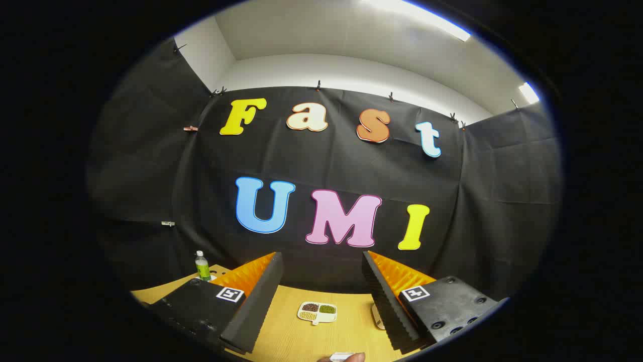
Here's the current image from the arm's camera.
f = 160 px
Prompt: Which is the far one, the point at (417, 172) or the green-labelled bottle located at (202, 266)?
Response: The point at (417, 172)

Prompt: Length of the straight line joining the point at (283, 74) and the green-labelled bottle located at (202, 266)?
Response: About 1.497 meters

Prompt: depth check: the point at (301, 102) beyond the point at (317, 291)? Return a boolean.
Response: True

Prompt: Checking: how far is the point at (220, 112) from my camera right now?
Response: About 0.874 meters

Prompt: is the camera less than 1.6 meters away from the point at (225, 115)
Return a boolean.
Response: True

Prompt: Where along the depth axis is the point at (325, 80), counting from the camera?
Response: About 0.944 meters

